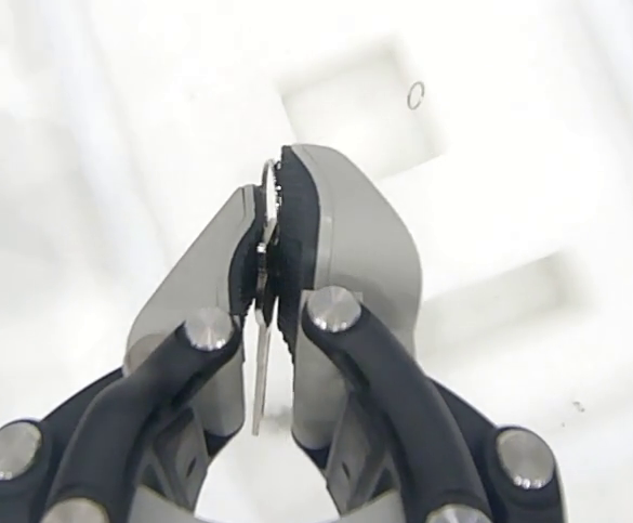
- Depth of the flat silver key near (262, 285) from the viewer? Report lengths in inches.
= 4.6
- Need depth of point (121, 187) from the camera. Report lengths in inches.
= 7.3
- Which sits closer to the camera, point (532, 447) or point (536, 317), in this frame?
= point (532, 447)
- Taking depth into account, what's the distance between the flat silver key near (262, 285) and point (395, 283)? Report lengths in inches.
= 1.2
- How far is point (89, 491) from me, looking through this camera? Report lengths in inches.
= 2.5
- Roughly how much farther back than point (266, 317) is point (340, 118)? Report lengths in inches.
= 2.6
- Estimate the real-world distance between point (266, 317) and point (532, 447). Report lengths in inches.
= 2.6
